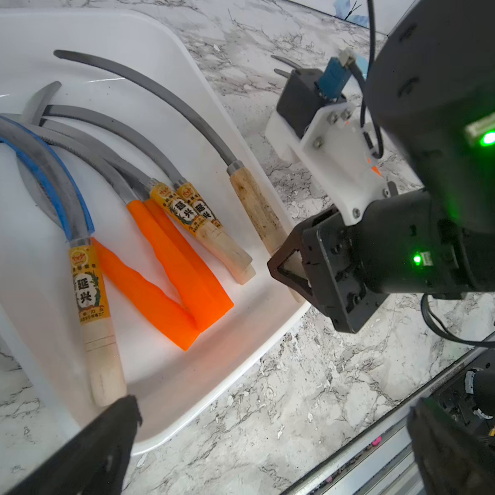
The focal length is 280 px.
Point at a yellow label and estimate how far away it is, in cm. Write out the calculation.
Pixel: (88, 275)
Edge pixels: (81, 246), (95, 320)
Span in the image = √((95 − 81)² + (320 − 246)²) = 75 px
Physical span ≈ 6.3 cm
Distance = focal length × physical span / span in the image = 280 × 6.3 / 75 = 23.5 cm
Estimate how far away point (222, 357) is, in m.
0.276
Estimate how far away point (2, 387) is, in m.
0.221
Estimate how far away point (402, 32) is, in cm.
7.7
